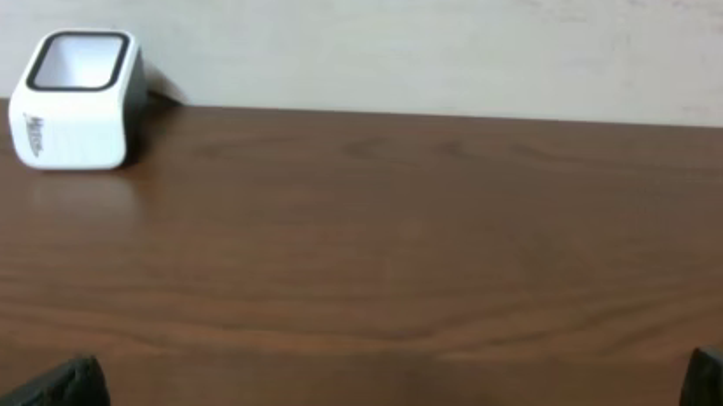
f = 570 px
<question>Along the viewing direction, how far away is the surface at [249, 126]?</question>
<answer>569 millimeters</answer>
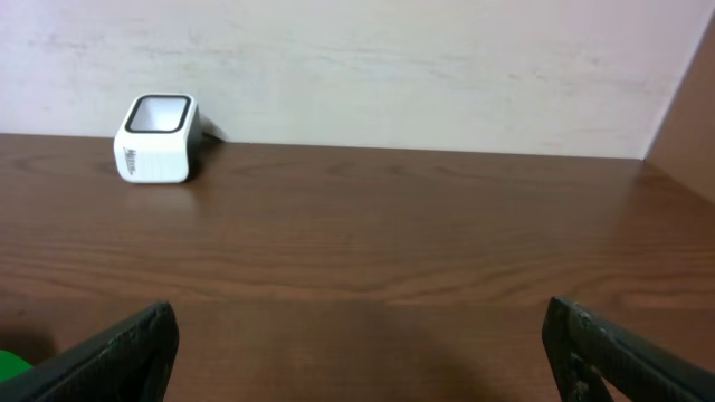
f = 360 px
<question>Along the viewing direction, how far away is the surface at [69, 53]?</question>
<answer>528 millimeters</answer>
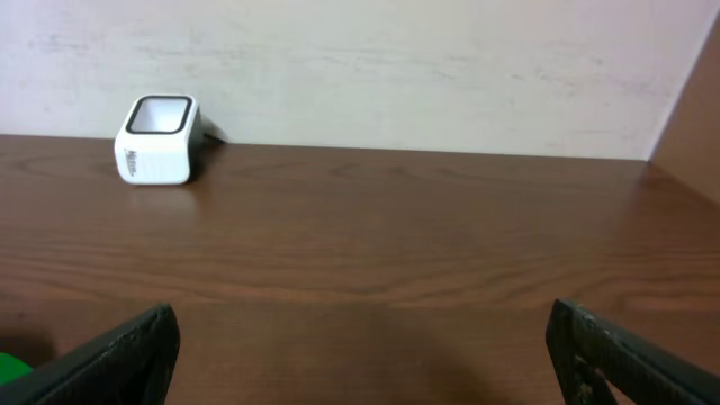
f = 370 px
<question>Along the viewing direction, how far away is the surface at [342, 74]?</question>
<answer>552 millimeters</answer>
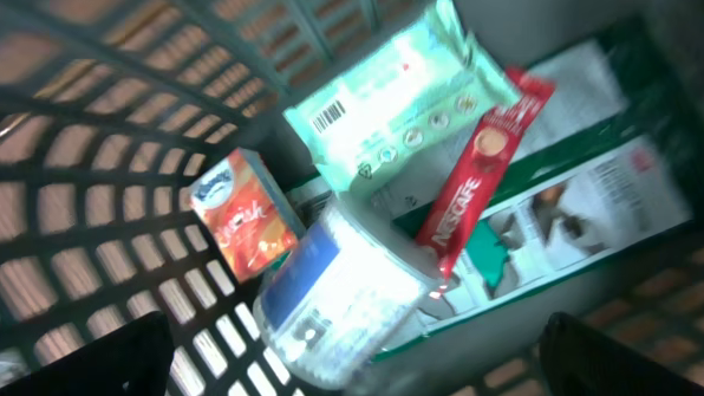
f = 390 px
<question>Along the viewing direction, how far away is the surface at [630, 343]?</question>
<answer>203 millimeters</answer>
